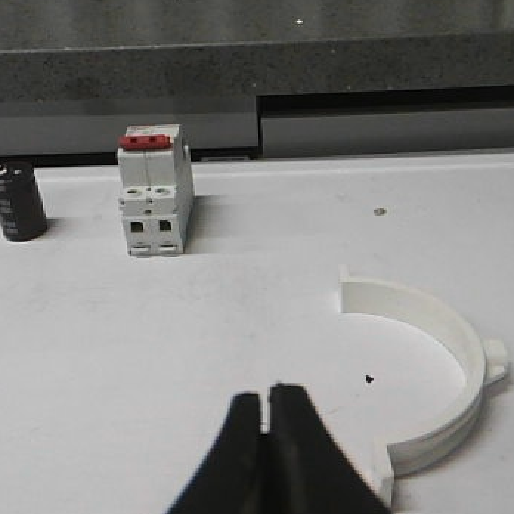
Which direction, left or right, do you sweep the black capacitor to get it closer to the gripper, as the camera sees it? right
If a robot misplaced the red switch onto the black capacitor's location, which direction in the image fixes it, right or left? right
